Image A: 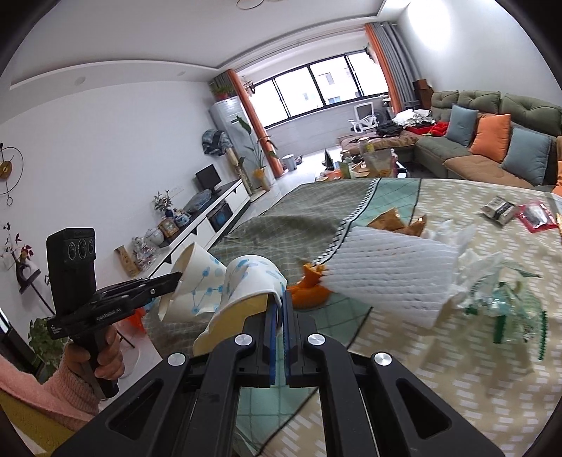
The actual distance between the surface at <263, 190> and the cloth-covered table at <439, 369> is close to 10.7 ft.
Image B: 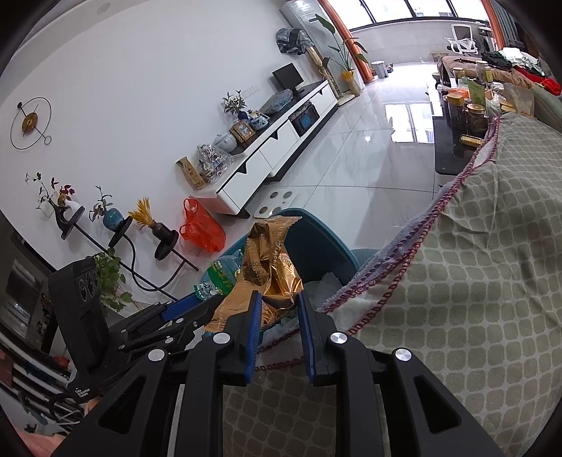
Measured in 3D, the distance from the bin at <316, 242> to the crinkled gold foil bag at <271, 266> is 0.5 ft.
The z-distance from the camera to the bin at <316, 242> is 0.9 ft.
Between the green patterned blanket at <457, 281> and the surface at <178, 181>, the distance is 5.3 ft.
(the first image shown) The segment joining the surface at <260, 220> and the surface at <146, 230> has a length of 5.9 ft.
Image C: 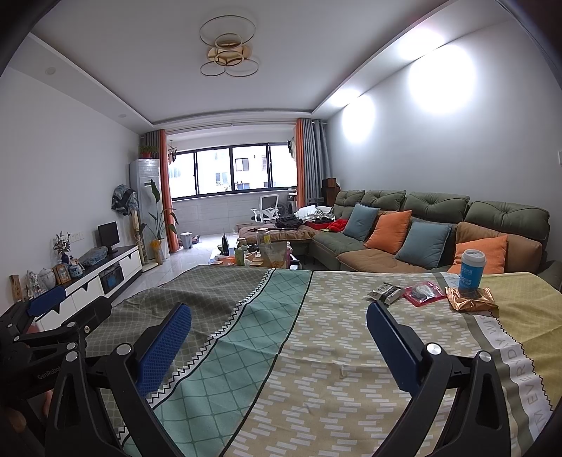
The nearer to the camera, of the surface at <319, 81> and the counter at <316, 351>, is the counter at <316, 351>.
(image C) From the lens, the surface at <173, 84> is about 5.8 ft away.
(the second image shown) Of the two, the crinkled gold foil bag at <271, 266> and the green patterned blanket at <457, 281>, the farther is the crinkled gold foil bag.
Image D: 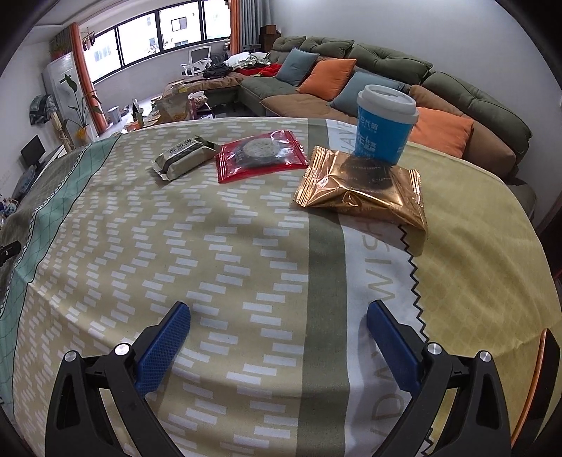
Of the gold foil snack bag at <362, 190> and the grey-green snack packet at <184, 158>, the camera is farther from the grey-green snack packet.
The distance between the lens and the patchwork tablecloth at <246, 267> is 0.4 ft.
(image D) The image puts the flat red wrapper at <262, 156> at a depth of 0.6 ft.
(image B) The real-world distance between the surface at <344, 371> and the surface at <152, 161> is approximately 5.2 ft.
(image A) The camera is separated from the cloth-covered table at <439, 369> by 0.3 ft.
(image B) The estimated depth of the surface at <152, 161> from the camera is 4.1 ft.
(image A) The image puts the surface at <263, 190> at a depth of 10.5 ft.
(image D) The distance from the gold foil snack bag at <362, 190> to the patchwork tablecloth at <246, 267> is 0.3 ft.
